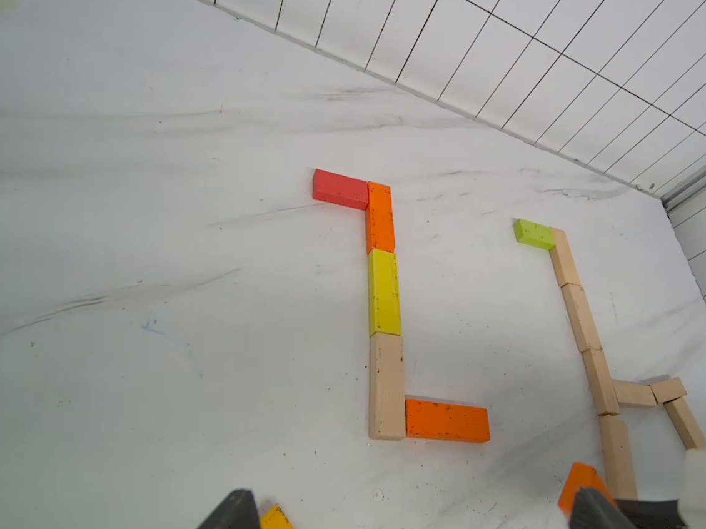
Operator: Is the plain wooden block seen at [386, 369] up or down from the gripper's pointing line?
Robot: down
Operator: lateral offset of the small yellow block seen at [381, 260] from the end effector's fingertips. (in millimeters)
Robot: left by 23
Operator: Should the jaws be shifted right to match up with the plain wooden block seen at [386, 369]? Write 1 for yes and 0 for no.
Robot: 0
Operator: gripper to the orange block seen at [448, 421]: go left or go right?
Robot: right
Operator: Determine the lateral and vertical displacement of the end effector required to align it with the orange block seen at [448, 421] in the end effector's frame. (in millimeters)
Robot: right by 41; down by 208
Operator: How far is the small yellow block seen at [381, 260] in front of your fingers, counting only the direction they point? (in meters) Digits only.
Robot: 0.334
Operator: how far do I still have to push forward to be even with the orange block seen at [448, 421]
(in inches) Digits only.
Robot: 9.0
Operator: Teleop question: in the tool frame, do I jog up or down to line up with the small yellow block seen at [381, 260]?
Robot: down
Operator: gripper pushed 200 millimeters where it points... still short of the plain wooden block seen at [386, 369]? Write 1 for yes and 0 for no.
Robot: 1
